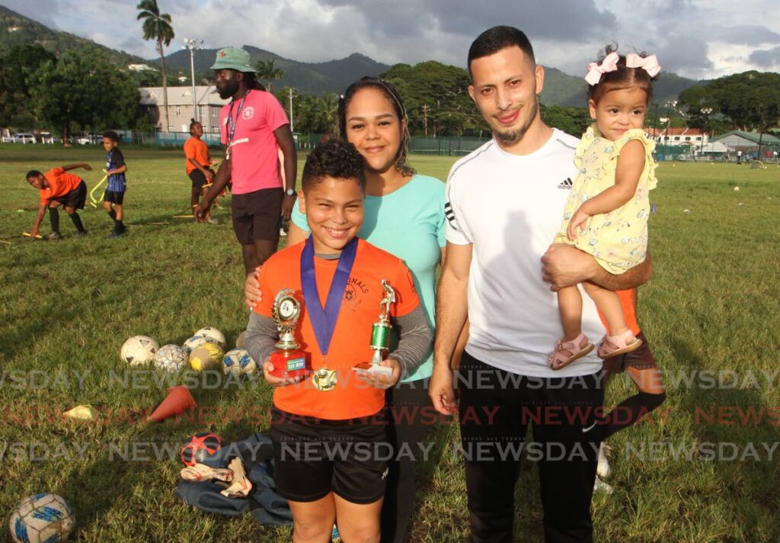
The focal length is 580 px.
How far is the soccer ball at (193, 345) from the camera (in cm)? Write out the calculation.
Edges: (186, 350), (204, 337)
Real span ~ 21.7 cm
Span in pixels = sqrt((204 - 186)**2 + (350 - 337)**2) = 22 px
Depth = focal length * real span / span in pixels = 580 * 21.7 / 22 = 572.1 cm
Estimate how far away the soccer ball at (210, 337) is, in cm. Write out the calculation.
Edges: (195, 331), (226, 344)
Real span ~ 32.7 cm
Span in pixels = sqrt((226 - 195)**2 + (344 - 331)**2) = 34 px
Depth = focal length * real span / span in pixels = 580 * 32.7 / 34 = 557.8 cm
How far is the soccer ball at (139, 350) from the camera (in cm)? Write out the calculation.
Edges: (120, 349), (158, 349)
Real span ~ 33.8 cm
Span in pixels = 158 - 120 = 38 px
Depth = focal length * real span / span in pixels = 580 * 33.8 / 38 = 515.9 cm
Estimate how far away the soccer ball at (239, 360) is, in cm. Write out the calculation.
Edges: (222, 364), (256, 364)
Real span ~ 29.7 cm
Span in pixels = 256 - 222 = 34 px
Depth = focal length * real span / span in pixels = 580 * 29.7 / 34 = 506.6 cm
